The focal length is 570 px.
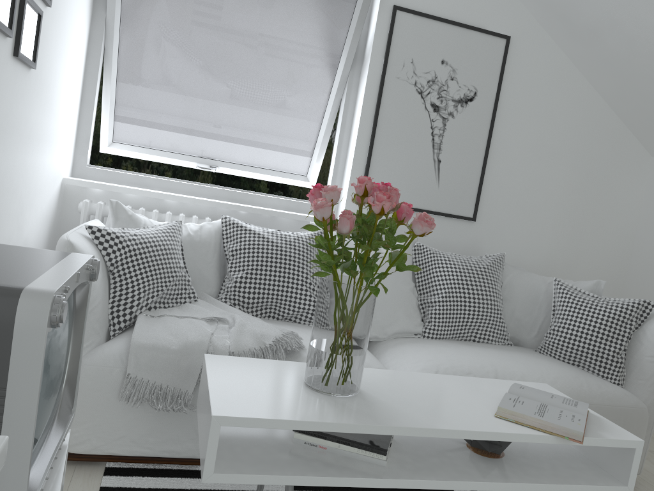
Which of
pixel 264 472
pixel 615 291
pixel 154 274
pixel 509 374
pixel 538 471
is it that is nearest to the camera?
pixel 264 472

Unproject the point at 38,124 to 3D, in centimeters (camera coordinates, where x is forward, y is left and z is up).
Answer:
(212, 108, 45)

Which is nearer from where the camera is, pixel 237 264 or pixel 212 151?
pixel 237 264

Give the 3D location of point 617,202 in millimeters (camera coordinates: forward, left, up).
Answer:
(3568, -1833, 268)

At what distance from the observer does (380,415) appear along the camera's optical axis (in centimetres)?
145

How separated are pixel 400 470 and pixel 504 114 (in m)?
2.43

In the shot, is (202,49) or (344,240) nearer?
(344,240)

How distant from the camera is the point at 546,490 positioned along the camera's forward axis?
1530 mm

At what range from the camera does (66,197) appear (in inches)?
109

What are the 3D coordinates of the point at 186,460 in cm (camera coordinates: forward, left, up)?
(201, 50, -76)

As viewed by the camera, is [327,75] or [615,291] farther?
[615,291]

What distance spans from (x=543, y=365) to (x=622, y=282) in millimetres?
1490

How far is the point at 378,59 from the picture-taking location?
307 centimetres

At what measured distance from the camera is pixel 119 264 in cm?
211

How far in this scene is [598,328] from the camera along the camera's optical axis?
2.60 meters

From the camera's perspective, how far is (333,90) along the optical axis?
3.26 m

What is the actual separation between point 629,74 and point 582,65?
0.95 feet

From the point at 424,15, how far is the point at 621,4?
0.96m

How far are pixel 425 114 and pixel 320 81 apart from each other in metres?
0.62

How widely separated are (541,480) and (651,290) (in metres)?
2.39

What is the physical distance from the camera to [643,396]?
2.53 m

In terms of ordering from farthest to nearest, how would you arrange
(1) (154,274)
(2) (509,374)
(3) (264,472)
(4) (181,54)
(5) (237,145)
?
(5) (237,145), (4) (181,54), (2) (509,374), (1) (154,274), (3) (264,472)

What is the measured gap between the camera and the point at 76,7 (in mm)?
2465
